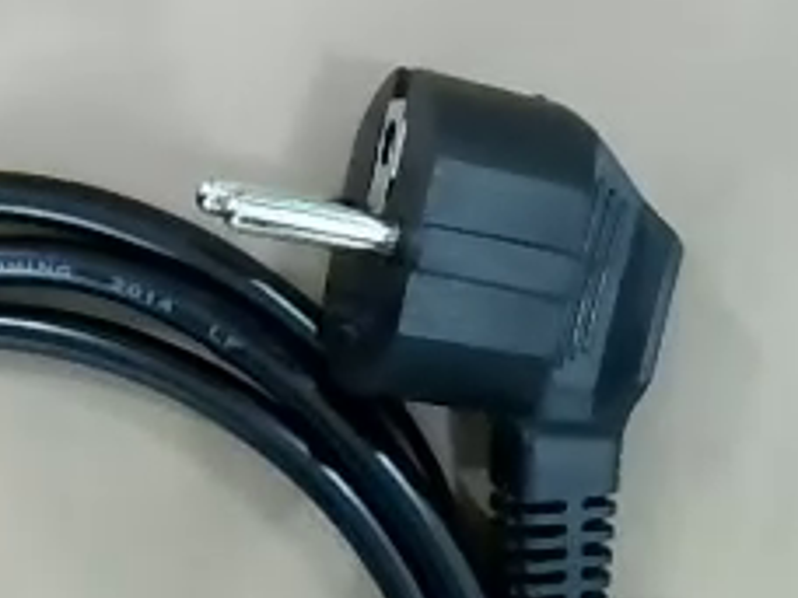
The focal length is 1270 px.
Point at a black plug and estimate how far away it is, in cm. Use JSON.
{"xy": [502, 274], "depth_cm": 13.2}
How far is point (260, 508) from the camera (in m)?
0.168
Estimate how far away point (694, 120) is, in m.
0.154
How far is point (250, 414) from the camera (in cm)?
15.8
